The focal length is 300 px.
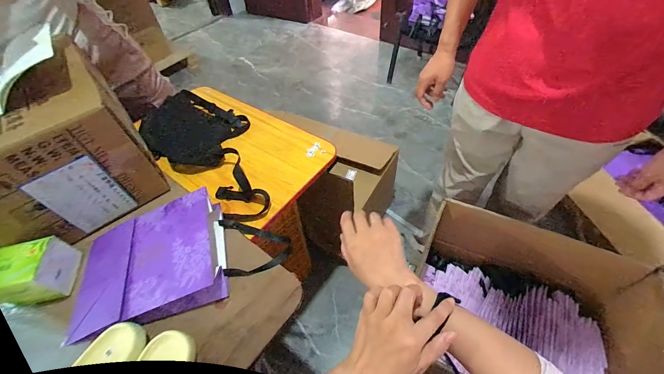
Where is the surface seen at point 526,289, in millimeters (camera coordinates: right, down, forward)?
(517, 271, 800)

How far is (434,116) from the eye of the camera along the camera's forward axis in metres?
1.731

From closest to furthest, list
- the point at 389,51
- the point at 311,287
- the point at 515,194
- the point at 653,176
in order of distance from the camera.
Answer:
the point at 653,176 < the point at 515,194 < the point at 311,287 < the point at 389,51

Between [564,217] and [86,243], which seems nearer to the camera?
[86,243]

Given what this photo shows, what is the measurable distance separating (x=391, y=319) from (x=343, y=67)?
7.193ft

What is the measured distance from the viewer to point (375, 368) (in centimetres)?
32.6

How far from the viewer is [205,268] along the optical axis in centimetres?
50.4

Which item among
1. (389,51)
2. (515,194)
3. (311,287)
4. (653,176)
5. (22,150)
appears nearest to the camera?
(22,150)

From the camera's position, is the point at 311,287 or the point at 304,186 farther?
the point at 311,287

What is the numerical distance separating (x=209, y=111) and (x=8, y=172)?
0.479 meters

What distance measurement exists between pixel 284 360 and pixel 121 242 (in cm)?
68.9

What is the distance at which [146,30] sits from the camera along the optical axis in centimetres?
189.4

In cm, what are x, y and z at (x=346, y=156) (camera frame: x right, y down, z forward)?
(7.1, -14.5, 143.5)

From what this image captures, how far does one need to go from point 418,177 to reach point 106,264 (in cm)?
130.8

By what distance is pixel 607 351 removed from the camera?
0.686 metres

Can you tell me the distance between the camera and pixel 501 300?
2.626ft

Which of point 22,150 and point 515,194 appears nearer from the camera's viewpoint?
point 22,150

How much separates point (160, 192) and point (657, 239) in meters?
1.412

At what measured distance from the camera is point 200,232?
1.771ft

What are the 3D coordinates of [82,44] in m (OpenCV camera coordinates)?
(-0.639, -0.364, 0.770)

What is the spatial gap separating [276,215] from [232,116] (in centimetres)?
37.0

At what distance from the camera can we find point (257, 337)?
48.8cm

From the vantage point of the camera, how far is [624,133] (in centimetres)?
58.3
